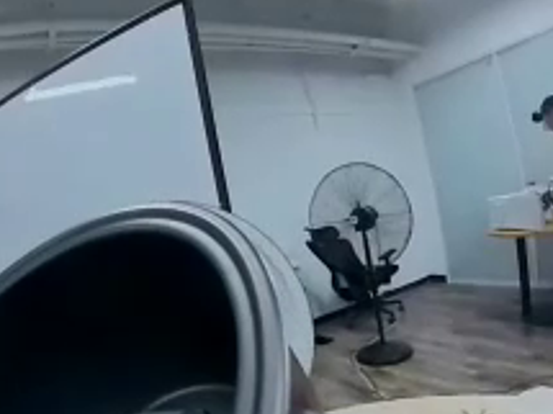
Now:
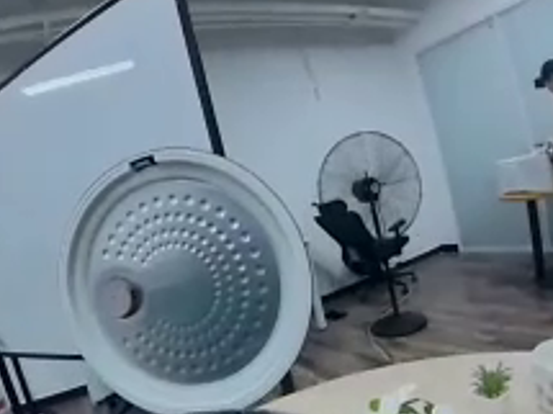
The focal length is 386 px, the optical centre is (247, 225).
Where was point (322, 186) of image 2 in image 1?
[315, 212]
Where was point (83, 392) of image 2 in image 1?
hidden
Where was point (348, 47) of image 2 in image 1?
[348, 76]
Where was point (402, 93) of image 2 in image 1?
[399, 124]
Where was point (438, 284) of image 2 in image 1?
[425, 313]
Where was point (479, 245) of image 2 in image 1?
[467, 277]
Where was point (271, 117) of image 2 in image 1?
[268, 140]
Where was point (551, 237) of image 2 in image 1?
[539, 274]
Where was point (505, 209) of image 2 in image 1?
[494, 244]
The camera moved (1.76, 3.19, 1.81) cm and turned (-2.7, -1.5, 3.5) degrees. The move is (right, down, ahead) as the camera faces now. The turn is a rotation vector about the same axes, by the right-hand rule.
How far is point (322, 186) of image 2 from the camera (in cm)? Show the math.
In image 1: (315, 212)
Lens distortion: small
Without the rotation = (315, 212) rotated by (2.7, 1.5, -3.5) degrees = (324, 189)
Disparity in y = 189 - 186 = 3 px, too small to triangulate
Depth ≈ 278.0 cm
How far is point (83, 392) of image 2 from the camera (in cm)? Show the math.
In image 1: hidden, so can't triangulate
Depth ≈ 270.9 cm
